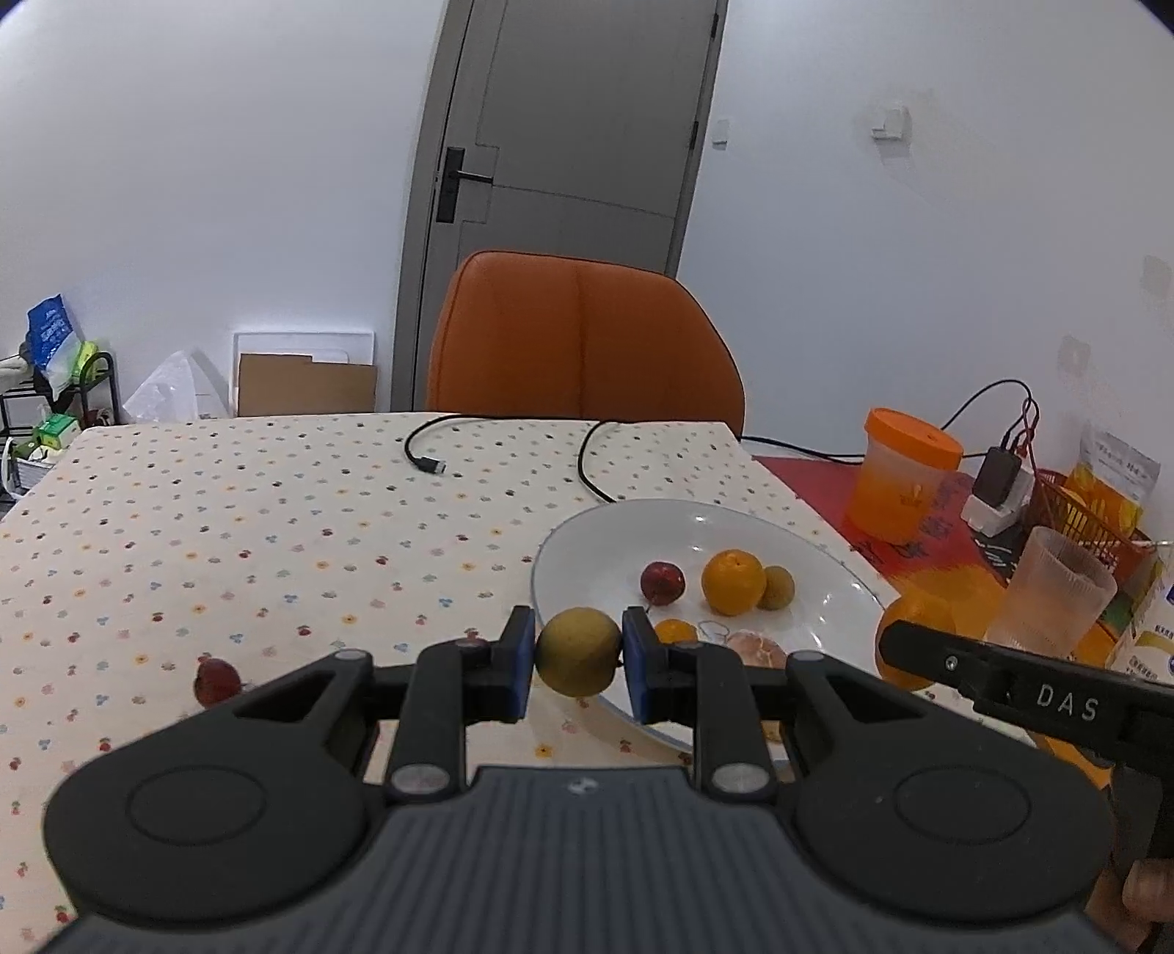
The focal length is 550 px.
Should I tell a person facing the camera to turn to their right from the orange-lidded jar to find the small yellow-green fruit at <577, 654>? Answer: yes
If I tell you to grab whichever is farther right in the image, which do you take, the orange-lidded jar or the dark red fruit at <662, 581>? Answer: the orange-lidded jar
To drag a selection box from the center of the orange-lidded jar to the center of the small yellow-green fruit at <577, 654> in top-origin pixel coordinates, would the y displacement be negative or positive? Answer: positive
